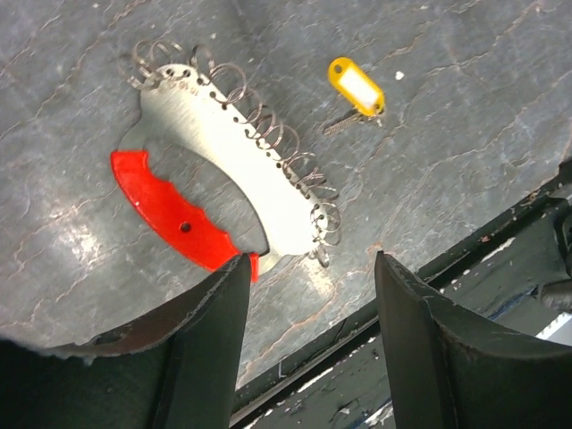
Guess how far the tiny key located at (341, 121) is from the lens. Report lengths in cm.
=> Somewhere near 27.2cm.
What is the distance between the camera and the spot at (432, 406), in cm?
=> Its depth is about 7.7cm.
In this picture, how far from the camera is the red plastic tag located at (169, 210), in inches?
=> Maybe 9.5in.
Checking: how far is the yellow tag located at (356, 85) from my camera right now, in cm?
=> It's roughly 26.8cm from the lens.
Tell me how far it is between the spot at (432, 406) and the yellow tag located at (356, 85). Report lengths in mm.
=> Best guess: 232mm.
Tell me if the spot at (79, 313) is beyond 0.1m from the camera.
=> yes
